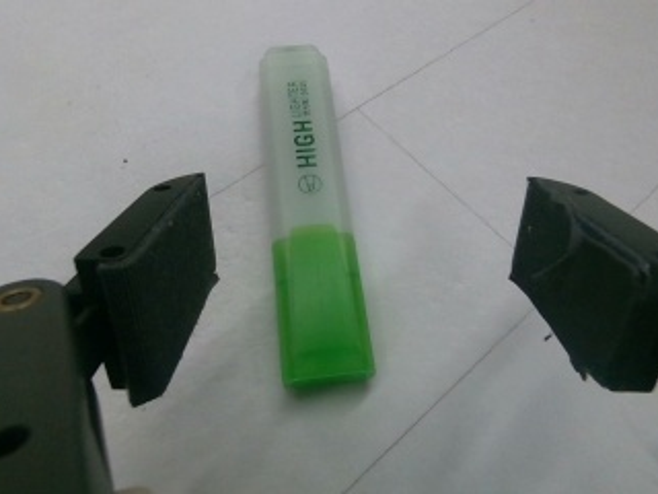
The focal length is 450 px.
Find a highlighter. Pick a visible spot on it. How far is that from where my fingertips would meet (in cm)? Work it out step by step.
Where the fingertips would meet: at (355, 227), depth ≈ 10.8 cm
Highlighter: at (315, 221), depth ≈ 13.1 cm
Ahead = object depth - fingertip depth = 13.1 - 10.8 = 2.3 cm
Right of the fingertips ≈ -1.0 cm
Down from the fingertips ≈ -0.3 cm
Distance = sqrt(ahead^2 + right^2 + down^2) = sqrt(2.3^2 + (-1.0)^2 + (-0.3)^2) = 2.5 cm
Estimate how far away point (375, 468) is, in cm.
11.3
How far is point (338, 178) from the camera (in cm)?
14.0
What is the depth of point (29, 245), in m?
0.138
